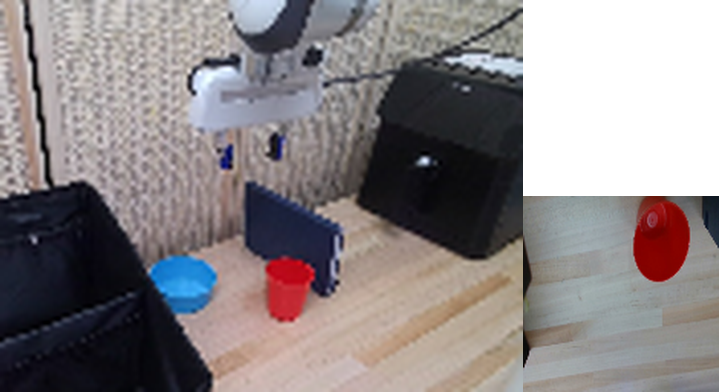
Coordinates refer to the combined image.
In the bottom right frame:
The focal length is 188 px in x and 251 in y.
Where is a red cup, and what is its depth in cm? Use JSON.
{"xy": [661, 239], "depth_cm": 33.0}
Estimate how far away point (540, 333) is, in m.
0.401
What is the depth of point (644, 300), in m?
0.381
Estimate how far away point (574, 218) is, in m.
0.322
